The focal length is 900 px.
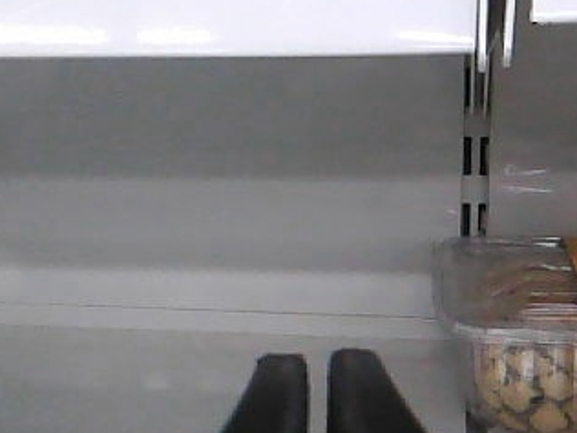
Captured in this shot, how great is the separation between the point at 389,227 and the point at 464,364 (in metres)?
0.148

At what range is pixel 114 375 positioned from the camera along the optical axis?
2.173 feet

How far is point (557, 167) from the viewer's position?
2.065 ft

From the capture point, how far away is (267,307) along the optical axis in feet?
2.312

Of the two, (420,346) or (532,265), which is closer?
(532,265)

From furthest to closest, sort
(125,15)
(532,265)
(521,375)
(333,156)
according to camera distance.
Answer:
1. (333,156)
2. (532,265)
3. (521,375)
4. (125,15)

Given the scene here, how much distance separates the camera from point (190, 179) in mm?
684

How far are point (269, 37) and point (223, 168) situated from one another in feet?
1.312

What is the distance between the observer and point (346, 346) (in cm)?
68.6

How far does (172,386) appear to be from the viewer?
64.3 cm

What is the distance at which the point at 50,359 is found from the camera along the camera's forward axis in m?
0.693

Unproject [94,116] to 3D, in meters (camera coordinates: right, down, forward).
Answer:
(-0.145, -0.075, 0.681)

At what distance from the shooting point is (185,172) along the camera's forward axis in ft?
2.237

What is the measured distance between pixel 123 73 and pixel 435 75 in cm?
22.7

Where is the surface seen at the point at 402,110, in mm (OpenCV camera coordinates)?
(81, -75, 636)

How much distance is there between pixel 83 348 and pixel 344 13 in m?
0.493

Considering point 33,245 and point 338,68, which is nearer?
point 338,68

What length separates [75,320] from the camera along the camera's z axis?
74.1cm

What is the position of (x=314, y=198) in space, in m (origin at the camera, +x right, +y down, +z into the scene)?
(0.020, -0.013, 0.670)

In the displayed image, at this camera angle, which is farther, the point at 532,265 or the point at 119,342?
the point at 119,342

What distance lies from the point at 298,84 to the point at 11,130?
227mm

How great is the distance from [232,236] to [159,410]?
0.146 metres

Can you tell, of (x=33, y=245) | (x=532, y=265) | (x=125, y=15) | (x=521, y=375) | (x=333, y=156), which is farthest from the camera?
(x=33, y=245)
